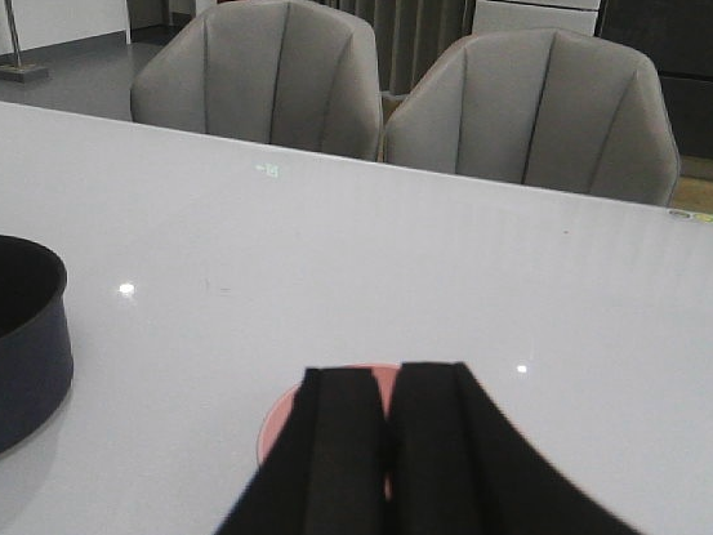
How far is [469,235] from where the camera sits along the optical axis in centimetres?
72.4

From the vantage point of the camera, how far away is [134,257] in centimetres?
64.0

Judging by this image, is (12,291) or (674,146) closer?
(12,291)

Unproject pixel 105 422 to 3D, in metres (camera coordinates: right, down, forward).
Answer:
(-0.169, 0.104, 0.440)

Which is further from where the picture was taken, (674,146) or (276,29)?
(276,29)

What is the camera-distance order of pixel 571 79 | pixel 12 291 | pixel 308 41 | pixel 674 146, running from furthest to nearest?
pixel 308 41 > pixel 571 79 > pixel 674 146 > pixel 12 291

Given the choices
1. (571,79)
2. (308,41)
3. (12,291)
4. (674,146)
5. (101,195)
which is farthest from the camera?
(308,41)

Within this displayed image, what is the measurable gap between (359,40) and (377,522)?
3.829ft

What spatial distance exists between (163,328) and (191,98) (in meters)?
0.79

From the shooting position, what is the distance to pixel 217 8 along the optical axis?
1225mm

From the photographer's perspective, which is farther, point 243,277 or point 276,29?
point 276,29

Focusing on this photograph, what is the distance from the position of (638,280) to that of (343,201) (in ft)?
1.15

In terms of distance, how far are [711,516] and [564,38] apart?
2.971ft

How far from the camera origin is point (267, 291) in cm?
59.7

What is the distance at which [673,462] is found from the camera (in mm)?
435

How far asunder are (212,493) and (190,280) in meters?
0.26

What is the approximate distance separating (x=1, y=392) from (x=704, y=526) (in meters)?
0.43

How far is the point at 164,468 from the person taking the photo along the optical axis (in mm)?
408

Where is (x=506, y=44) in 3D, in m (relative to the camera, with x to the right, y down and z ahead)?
(0.266, -0.397, 1.112)

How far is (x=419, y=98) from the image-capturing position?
1.10 metres

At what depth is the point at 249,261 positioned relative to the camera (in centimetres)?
64.7

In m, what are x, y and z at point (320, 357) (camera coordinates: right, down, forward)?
(-0.029, 0.072, 0.514)

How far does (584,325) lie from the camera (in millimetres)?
575
